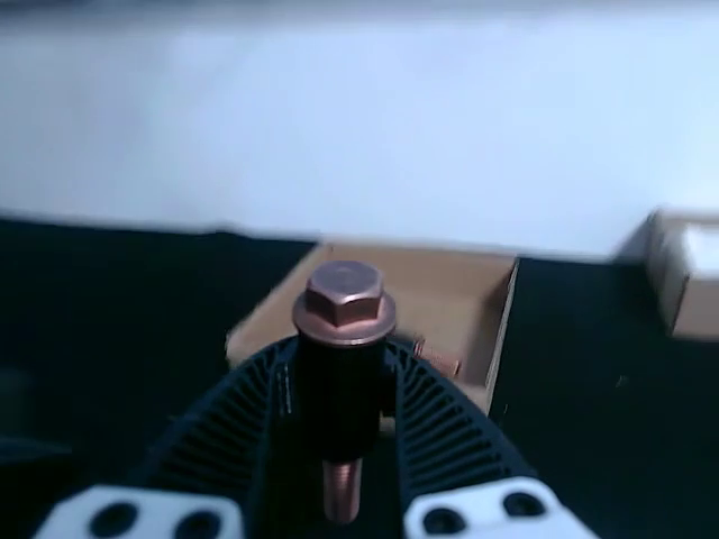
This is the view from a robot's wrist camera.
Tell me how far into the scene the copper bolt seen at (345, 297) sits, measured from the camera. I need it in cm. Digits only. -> 10.1
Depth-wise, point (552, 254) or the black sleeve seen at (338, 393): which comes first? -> black sleeve seen at (338, 393)
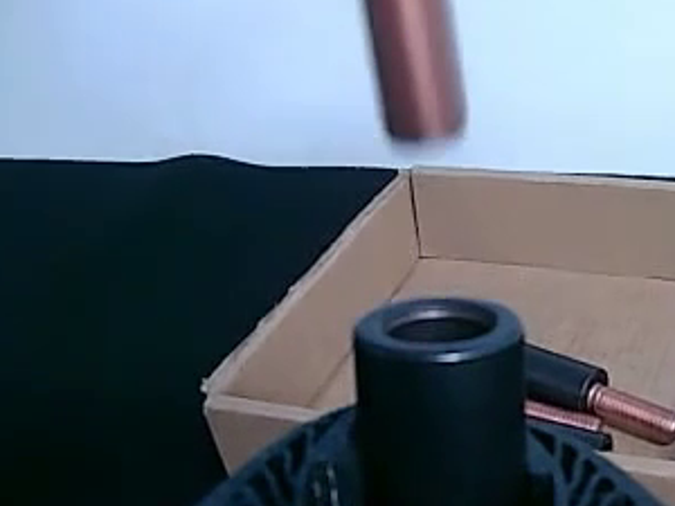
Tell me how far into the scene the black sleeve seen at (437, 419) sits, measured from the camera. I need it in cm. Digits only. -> 10.6
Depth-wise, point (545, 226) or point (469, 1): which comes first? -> point (545, 226)
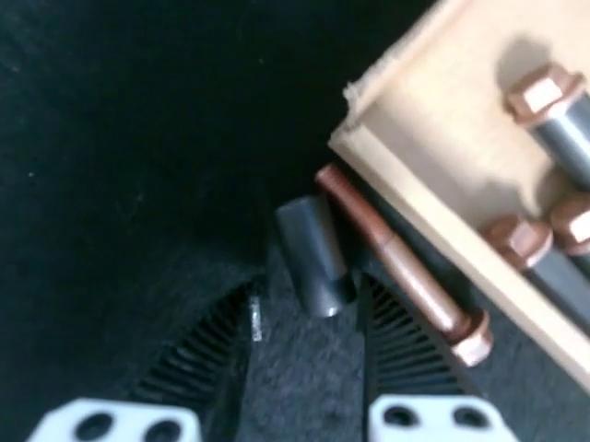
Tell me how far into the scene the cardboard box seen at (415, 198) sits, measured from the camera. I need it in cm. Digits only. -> 10.5
